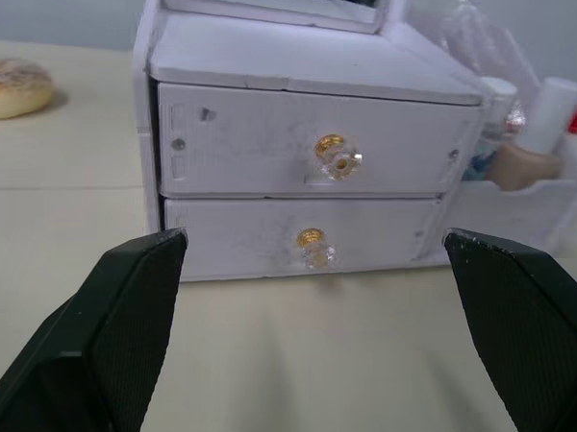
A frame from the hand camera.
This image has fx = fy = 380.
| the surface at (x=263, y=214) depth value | 19.5cm. |
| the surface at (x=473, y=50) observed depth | 33.7cm. |
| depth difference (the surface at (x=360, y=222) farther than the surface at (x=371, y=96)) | 4.0cm. |
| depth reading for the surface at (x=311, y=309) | 22.0cm. |
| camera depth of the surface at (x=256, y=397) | 17.7cm. |
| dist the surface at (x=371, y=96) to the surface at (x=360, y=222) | 7.0cm. |
